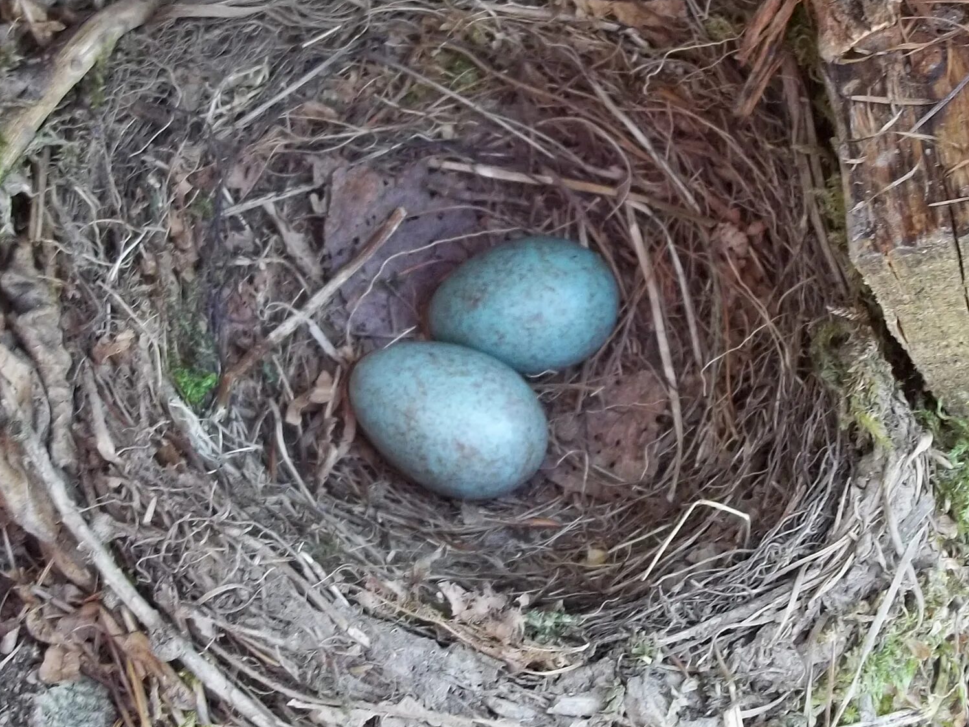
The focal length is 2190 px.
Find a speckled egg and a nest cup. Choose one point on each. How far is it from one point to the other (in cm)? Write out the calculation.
Speckled egg: pixel (450, 418), depth ≈ 32.2 cm
Nest cup: pixel (450, 164), depth ≈ 34.8 cm
Offset across the image ≈ 3.9 cm
Depth offset = 34.8 - 32.2 = 2.6 cm
Distance = sqrt(offset across the image^2 + depth offset^2) = sqrt(3.9^2 + 2.6^2) = 4.7 cm
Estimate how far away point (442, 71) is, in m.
0.335
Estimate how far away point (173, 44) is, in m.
0.308
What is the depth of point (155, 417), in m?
0.289
